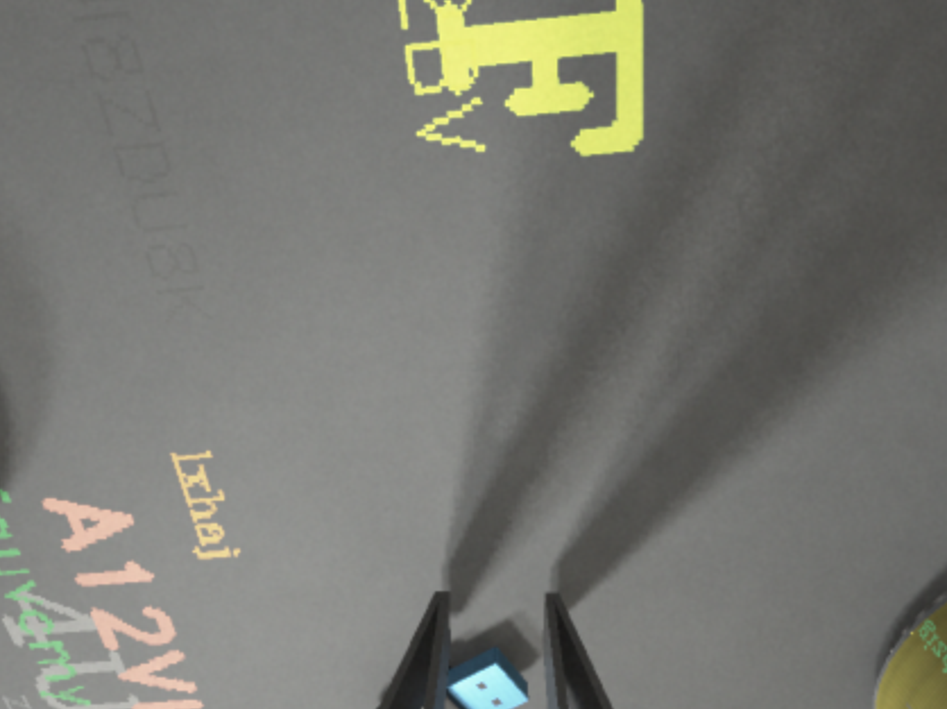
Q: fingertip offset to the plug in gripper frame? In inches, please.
Left by 0.1 inches; down by 0.7 inches; back by 0.1 inches.

